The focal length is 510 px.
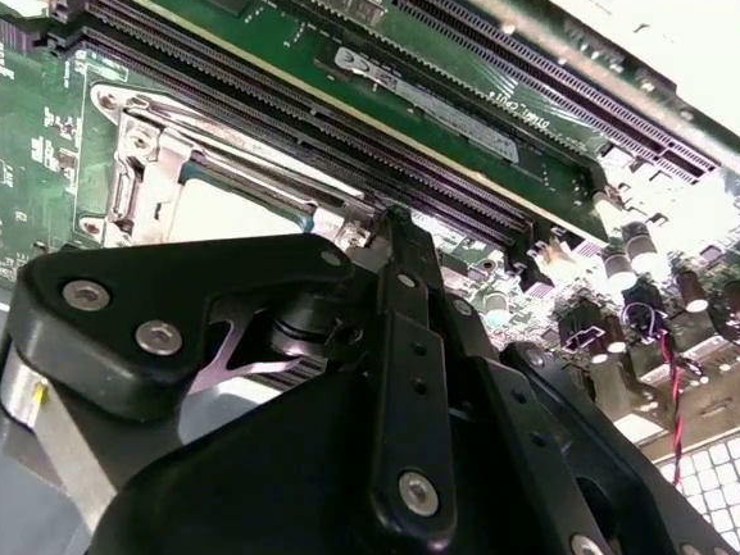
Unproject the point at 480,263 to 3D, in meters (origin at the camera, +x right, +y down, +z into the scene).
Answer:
(0.037, -0.005, 0.172)

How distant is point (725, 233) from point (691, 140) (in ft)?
0.148

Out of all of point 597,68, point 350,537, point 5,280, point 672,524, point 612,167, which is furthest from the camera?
point 5,280

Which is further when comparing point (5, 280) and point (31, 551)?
point (5, 280)

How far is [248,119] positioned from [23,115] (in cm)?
7.3

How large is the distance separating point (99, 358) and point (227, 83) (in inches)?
3.69

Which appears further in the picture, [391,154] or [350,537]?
[391,154]

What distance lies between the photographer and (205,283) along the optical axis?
89 mm

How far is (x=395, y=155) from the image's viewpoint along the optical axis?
0.142 meters

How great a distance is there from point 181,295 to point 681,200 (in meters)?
0.138

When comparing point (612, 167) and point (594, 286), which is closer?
point (612, 167)

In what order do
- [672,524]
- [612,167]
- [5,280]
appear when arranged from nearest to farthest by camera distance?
[672,524] → [612,167] → [5,280]

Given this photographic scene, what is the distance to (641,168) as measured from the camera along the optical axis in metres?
0.137

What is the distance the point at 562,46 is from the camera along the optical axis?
11.4cm

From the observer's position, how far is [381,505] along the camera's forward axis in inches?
2.39

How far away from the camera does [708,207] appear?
146 millimetres

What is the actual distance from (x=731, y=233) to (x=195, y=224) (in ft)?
0.544

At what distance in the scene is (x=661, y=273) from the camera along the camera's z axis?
0.543 ft

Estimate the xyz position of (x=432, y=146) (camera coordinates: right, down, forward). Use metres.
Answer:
(0.013, -0.028, 0.107)

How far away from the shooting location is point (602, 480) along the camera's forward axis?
0.328 ft

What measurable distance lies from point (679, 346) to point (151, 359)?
16.9cm

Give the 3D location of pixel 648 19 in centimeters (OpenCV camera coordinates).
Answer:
(2.8, -2.6, 5.0)

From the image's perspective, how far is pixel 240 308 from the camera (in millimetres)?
97
